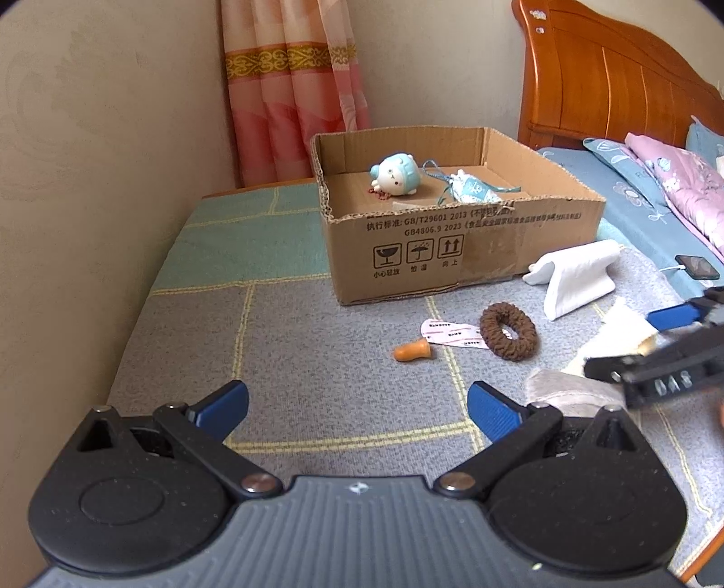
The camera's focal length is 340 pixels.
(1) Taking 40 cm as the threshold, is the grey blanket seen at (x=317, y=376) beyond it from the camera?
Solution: no
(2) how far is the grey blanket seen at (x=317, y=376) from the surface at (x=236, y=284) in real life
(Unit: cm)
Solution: It's about 12.6 cm.
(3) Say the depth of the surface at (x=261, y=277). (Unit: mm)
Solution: It's about 289 mm away.
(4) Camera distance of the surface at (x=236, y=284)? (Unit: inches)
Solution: Somewhere near 11.2 in.
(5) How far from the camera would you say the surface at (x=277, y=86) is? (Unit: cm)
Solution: 58.7 cm, roughly.
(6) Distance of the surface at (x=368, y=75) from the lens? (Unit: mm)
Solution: Estimated at 912 mm.
